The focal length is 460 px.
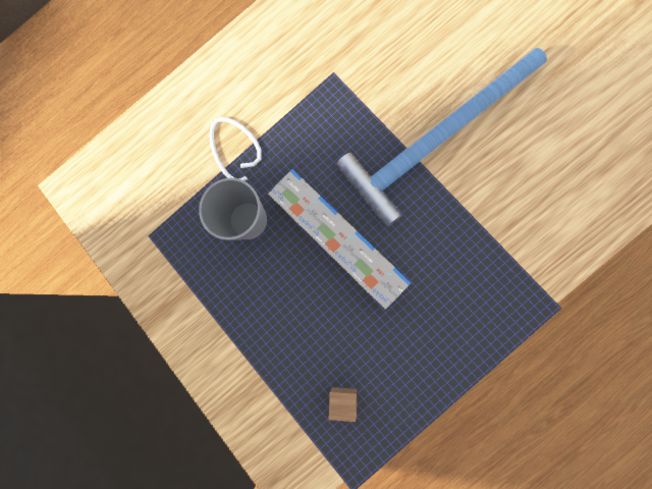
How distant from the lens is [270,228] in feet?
2.101

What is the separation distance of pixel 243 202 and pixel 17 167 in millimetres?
1500

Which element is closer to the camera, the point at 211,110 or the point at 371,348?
the point at 371,348

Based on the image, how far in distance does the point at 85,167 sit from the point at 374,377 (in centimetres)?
51.7

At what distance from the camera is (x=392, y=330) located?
605 mm

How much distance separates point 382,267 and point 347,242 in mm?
54

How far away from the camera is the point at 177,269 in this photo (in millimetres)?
648

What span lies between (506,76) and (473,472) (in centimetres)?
124.0

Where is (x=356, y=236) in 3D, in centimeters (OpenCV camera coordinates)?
(3.8, -1.0, 58.8)

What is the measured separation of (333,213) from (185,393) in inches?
32.72

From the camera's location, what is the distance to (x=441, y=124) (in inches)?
23.93

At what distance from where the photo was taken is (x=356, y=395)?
1.864 ft

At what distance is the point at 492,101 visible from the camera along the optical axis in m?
0.608

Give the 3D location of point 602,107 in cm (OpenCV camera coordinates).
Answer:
(36.8, -18.2, 61.1)

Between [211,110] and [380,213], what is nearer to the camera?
[380,213]

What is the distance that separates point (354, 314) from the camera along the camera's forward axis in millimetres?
613

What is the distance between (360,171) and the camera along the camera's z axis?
0.610 meters

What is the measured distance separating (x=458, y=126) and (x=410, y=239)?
163 millimetres

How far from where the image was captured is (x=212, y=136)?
2.168 feet

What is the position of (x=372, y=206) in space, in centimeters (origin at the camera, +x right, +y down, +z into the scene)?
(6.1, -5.1, 60.8)
